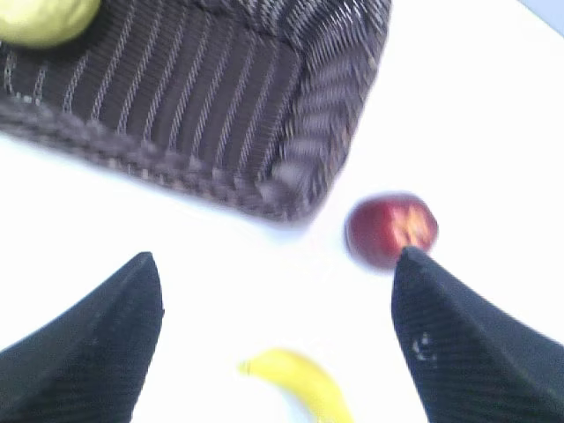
how much up/down does the arm need to go, in the gripper frame, to face the banana at pixel (296, 382) straight on
Answer in cm. Answer: 21.9 centimetres down.
how far the red apple at pixel (391, 229) from gripper fingers
Answer in cm. Answer: 22.0 centimetres.
To center the gripper on the banana at pixel (296, 382), go left or right? Answer: Right.
find the forward offset of the banana at pixel (296, 382) from the fingertips along the gripper's axis
Answer in cm. Answer: 16.5 centimetres.
